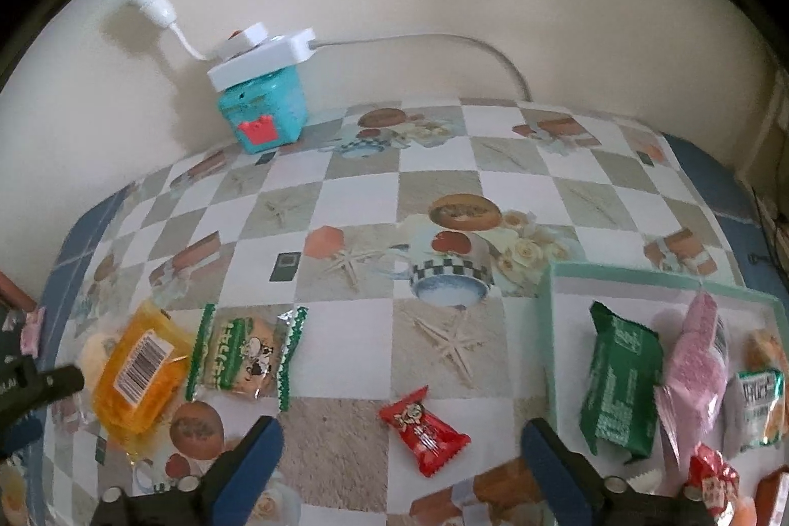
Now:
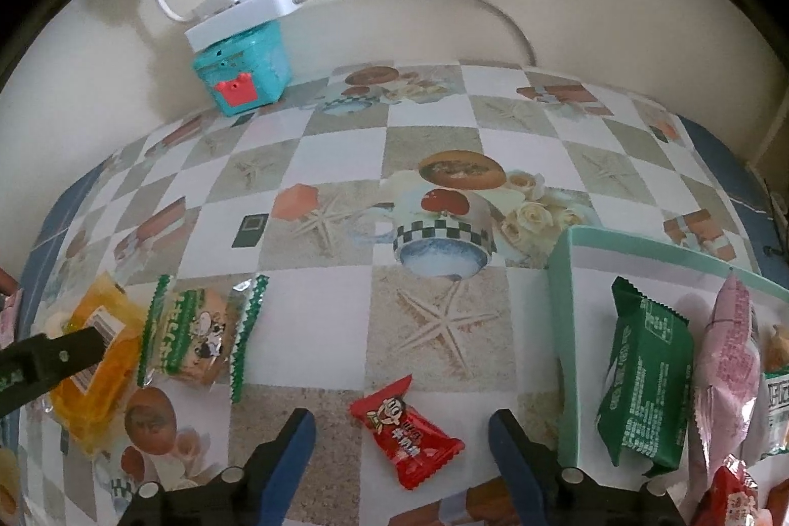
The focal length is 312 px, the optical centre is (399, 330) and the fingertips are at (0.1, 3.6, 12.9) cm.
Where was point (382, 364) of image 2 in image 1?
[404, 378]
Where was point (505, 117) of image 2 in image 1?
[502, 158]
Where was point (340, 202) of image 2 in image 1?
[363, 243]
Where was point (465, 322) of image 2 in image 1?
[469, 343]
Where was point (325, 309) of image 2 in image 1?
[355, 334]
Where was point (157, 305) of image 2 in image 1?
[205, 330]
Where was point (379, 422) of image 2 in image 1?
[404, 422]
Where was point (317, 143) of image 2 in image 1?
[337, 187]
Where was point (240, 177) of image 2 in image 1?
[270, 216]
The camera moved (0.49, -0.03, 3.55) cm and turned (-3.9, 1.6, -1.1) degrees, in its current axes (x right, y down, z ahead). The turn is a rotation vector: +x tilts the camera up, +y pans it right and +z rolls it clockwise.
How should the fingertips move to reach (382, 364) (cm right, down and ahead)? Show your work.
In image 1: (404, 378)
Lens distortion: small
Corrected for the turn = (404, 378) rotated by (3.9, -1.6, 1.1) degrees = (395, 356)
Shift in x = 395 - 382 = 13 px
Pixels from centre = 395 - 399 = -4 px
Depth = (focal length * move right - pixels from centre * move ahead) / shift = (312 * 0.49 - (-4) * 3.55) / 13 = (152.88 - (-14.2)) / 13 = 167.08 / 13 = 12.9 cm
Right of the camera = (x - centre x) * depth / focal length = (382 - 399) * 12.9 / 312 = -0.7 cm
Down from the camera = (y - centre y) * depth / focal length = (364 - 330) * 12.9 / 312 = 1.4 cm
Offset = (right, down, depth) - fingertips = (-0.7, 1.4, 12.9) - (0.1, 3.6, 12.9) = (-0.8, -2.2, 0.0) cm
Between the fingers? no
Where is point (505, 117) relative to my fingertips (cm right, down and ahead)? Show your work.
In image 1: (502, 158)
Lens distortion: too large to triangulate
Estimated depth ≈ 19.4 cm
Right of the camera ≈ 8.4 cm
Down from the camera ≈ -16.8 cm
Offset = (right, down, depth) - fingertips = (8.4, -16.8, 19.4) - (0.1, 3.6, 12.9) = (8.3, -20.4, 6.5) cm
Between the fingers? no
